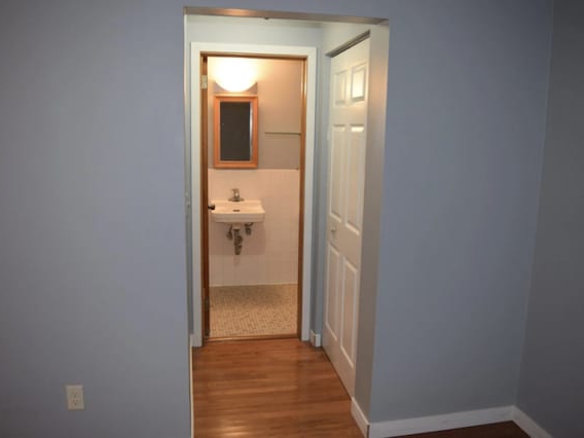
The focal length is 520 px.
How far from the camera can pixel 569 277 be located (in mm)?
2443

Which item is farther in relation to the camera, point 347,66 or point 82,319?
point 347,66

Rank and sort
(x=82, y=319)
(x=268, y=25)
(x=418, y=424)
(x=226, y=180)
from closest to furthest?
1. (x=82, y=319)
2. (x=418, y=424)
3. (x=268, y=25)
4. (x=226, y=180)

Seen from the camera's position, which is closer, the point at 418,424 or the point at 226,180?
the point at 418,424

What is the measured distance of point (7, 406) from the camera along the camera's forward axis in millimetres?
2317

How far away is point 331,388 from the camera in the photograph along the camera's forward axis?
3231 millimetres

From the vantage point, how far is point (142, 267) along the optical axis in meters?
2.32

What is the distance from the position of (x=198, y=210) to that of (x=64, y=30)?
1.67 m

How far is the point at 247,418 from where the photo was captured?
2.87 m

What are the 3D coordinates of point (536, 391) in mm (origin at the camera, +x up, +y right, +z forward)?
(-884, 1254, 2683)

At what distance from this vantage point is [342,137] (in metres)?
3.19

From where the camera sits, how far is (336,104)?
3335 millimetres

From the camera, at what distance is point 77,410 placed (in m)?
2.36

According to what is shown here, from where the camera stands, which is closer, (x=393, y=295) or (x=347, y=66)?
(x=393, y=295)

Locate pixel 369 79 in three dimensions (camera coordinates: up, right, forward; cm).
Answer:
(70, 39, 261)

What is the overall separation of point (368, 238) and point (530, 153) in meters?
0.90

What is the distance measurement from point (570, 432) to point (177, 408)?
184cm

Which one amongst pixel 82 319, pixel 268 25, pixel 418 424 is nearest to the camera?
pixel 82 319

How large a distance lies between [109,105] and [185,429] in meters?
1.52

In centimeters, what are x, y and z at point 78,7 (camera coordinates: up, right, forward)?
(85, -86, 209)

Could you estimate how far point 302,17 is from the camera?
235 centimetres

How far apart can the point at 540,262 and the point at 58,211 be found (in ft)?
7.55

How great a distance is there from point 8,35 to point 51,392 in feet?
5.03
